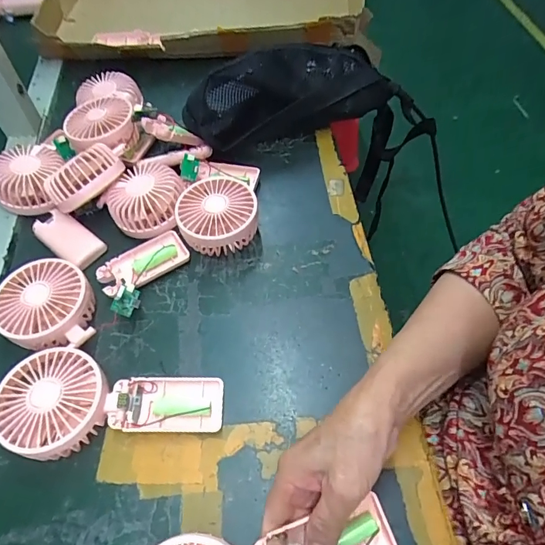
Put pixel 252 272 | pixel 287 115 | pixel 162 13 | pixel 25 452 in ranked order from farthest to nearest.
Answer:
pixel 162 13
pixel 287 115
pixel 252 272
pixel 25 452

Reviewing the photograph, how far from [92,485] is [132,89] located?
498 millimetres

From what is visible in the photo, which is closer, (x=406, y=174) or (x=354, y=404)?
(x=354, y=404)

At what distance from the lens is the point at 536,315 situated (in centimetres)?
26.9

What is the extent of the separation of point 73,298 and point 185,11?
84.7 centimetres

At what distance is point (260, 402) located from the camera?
1.239 ft

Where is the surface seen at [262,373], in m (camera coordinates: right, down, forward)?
(-0.009, 0.092, 0.393)

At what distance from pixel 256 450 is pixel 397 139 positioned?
502mm

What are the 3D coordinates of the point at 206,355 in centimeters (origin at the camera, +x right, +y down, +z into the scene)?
(-6.3, 7.9, 40.8)

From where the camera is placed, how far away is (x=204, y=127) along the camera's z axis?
517 millimetres

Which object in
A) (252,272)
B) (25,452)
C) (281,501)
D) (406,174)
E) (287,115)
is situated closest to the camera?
(281,501)

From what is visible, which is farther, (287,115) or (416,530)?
(287,115)

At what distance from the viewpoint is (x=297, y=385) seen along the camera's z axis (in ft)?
1.266

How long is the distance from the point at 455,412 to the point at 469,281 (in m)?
0.109

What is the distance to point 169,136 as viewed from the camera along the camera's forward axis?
500 mm

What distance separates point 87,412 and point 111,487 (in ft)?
0.213

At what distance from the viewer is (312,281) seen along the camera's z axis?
44.6 centimetres

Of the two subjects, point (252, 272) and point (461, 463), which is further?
point (252, 272)

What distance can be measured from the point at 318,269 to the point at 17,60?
2.751 ft

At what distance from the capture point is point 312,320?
1.382ft

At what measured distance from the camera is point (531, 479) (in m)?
0.249

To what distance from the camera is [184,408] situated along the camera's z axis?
36.4 cm

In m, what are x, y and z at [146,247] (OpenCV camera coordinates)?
(-0.139, -0.027, 0.469)
